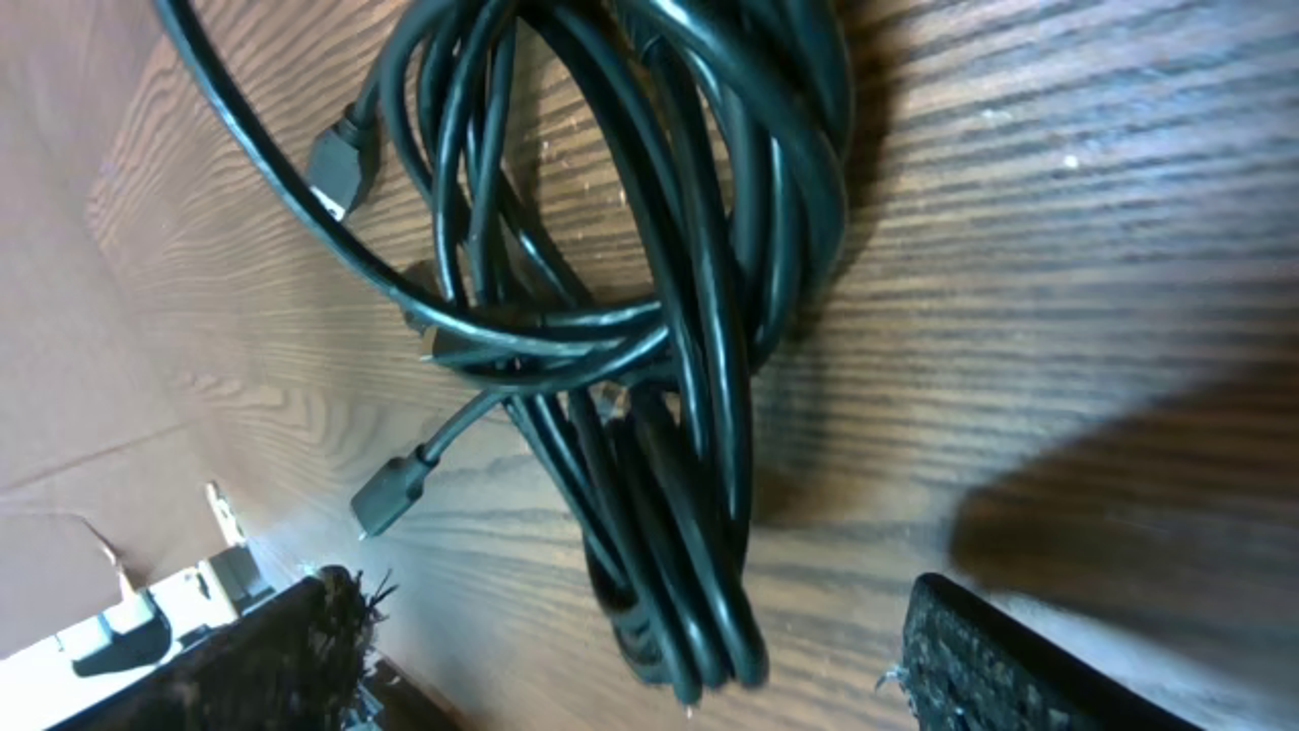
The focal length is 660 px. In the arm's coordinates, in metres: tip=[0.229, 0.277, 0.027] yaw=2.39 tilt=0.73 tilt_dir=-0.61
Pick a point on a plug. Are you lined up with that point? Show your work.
Plug: pixel (346, 149)
Going straight down, the gripper lands at: (643, 603)
Gap right in the picture ~ -0.132 m
Gap up in the picture ~ 0.041 m
Picture right, in the arm's axes = (cos(yaw), sin(yaw)) = (cos(2.39), sin(2.39)) = (-0.731, 0.683)
Picture up, in the arm's axes = (-sin(yaw), cos(yaw)) = (-0.683, -0.731)
Move = gap right * picture right + gap up * picture up = -0.132 * (-0.731, 0.683) + 0.041 * (-0.683, -0.731) = (0.068, -0.120) m
Goal = tip + move = (0.229, 0.277) + (0.068, -0.120) = (0.297, 0.157) m
Length of the move = sqrt(0.068**2 + (-0.120)**2) = 0.138 m
Lined up (within 0.02 m)? 0.138 >= 0.02, so no
